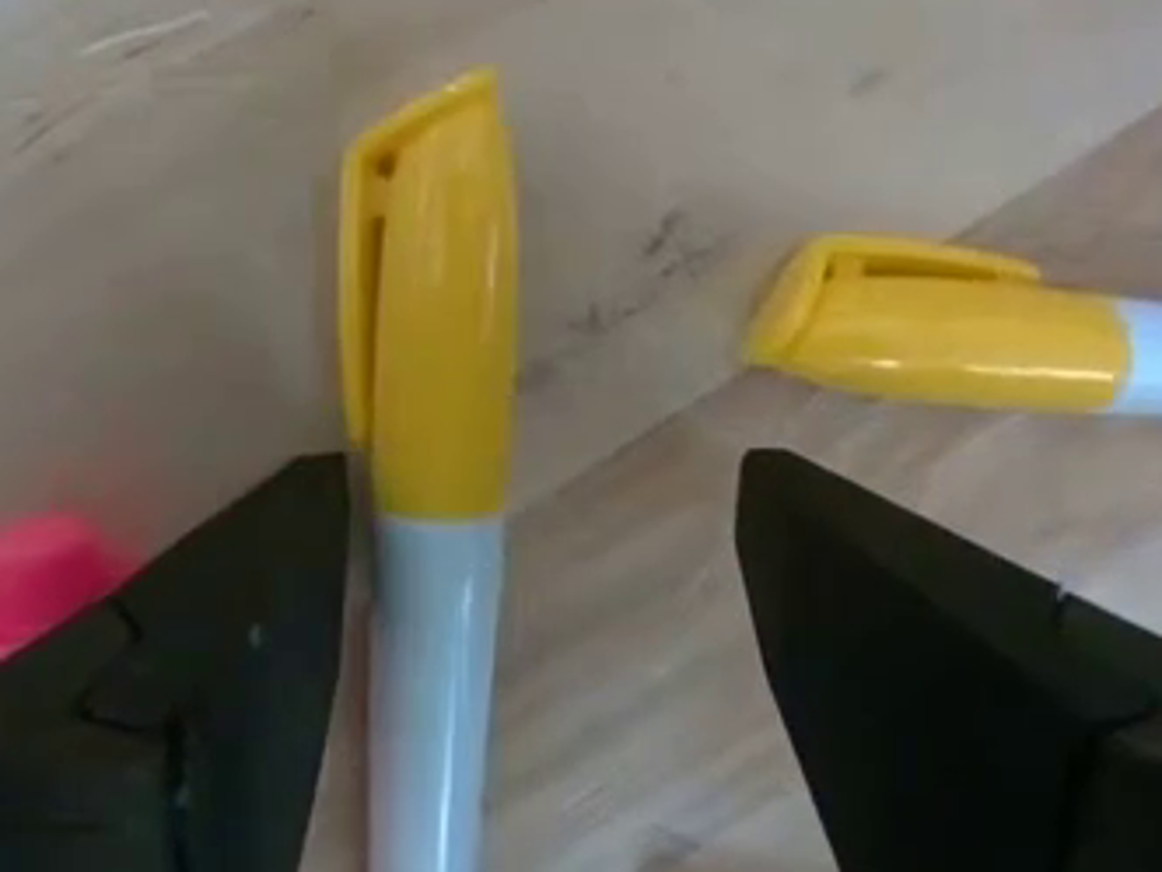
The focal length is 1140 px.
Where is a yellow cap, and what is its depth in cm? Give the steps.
Location: (918, 320)
Edge pixels: (766, 300), (1127, 348)
Size in the image = sqrt((1127 - 766)^2 + (348 - 300)^2) = 364 px
Physical size: about 3.6 cm
Depth = focal length * physical size / size in the image = 1140 * 3.6 / 364 = 11.3 cm
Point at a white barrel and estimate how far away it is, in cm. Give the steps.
Location: (435, 551)
Edge pixels: (374, 721), (489, 724)
Size in the image = sqrt((489 - 374)^2 + (724 - 721)^2) = 115 px
Physical size: about 1.1 cm
Depth = focal length * physical size / size in the image = 1140 * 1.1 / 115 = 10.9 cm
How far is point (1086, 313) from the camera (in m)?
0.11
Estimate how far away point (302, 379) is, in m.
0.10
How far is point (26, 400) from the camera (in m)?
0.10
